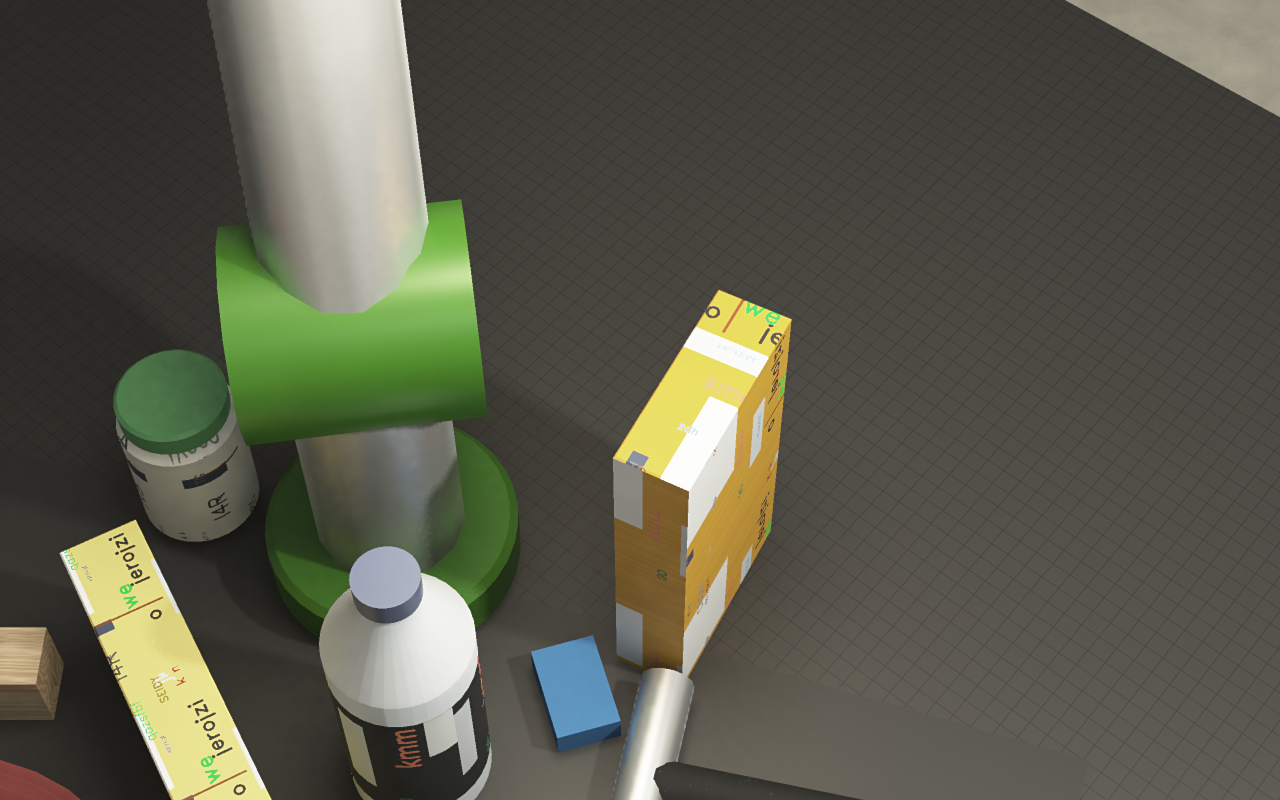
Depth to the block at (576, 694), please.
Approx. 101.6 centimeters.

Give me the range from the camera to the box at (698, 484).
Approx. 89.6 centimeters.

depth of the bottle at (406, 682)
Approx. 88.9 centimeters.

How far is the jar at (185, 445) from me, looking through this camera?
Approx. 101.2 centimeters.

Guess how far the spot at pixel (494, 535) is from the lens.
Approx. 104.7 centimeters.

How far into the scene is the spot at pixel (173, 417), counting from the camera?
Approx. 101.2 centimeters.

